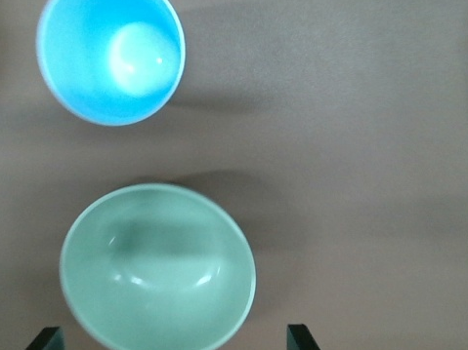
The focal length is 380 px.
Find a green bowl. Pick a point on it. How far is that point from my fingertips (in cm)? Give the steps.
Where the fingertips would meet: at (176, 330), depth ≈ 16.4 cm
Green bowl: at (158, 271), depth ≈ 31.6 cm
Forward = object depth - fingertip depth = 31.6 - 16.4 = 15.2 cm
Right of the fingertips ≈ -2.5 cm
Down from the fingertips ≈ 0.6 cm
Straight-line distance = √(forward² + right² + down²) = √(15.2² + (-2.5)² + 0.6²) = 15.4 cm
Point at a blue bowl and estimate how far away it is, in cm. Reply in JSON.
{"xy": [111, 50], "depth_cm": 27.6}
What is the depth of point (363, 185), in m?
0.293
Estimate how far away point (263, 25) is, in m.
0.268
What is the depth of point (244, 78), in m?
0.278
